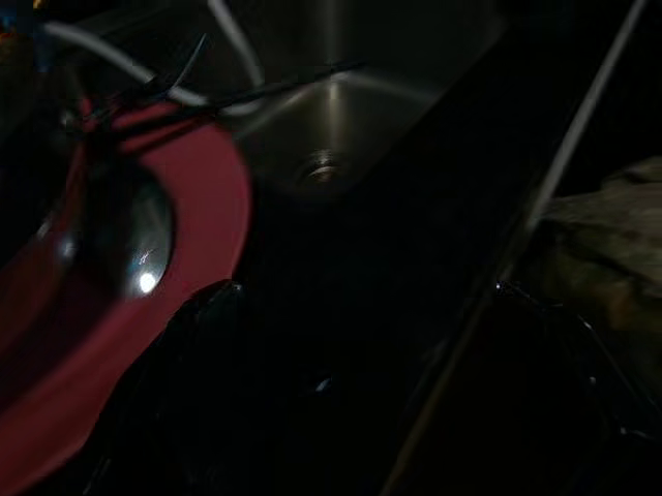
From the viewpoint of this shot, is the spot at pixel (631, 22) under 9 in away? Write 1 for yes and 0 for no. 0
the camera and the spot at pixel (85, 373) more than 4 in apart? Write 1 for yes and 0 for no. 1
Compute the depth of the spot at pixel (448, 351) in camera coordinates. Answer in inches. 5.5
Ranking the spot at pixel (82, 406) and the spot at pixel (162, 126) by distance from the camera, which comes out farther? spot at pixel (162, 126)
Is the camera closer to the spot at pixel (89, 397) than to the spot at pixel (311, 145)? Write 1 for yes and 0 for no. 1
